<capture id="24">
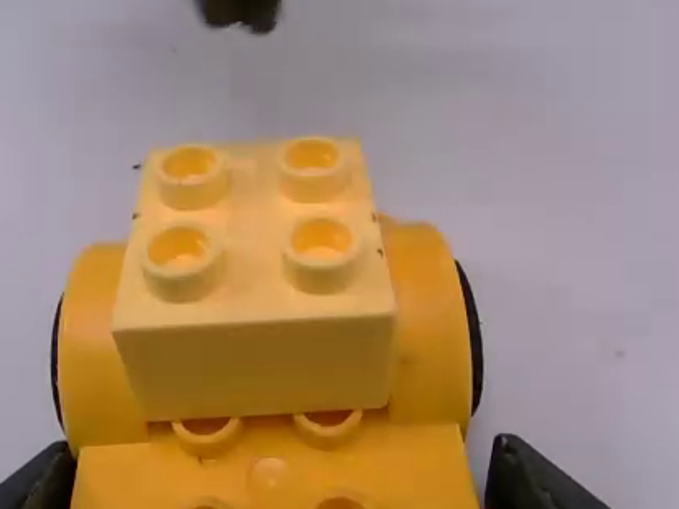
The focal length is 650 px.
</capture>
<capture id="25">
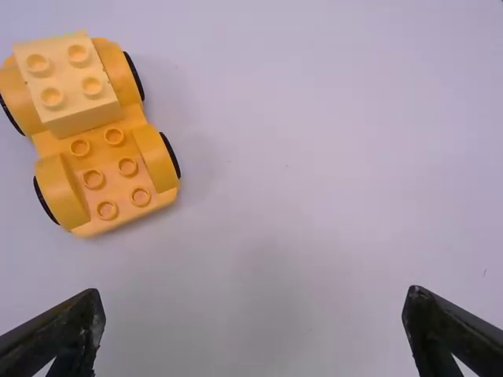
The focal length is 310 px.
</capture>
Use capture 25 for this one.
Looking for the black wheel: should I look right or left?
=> left
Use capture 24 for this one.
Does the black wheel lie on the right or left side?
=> right
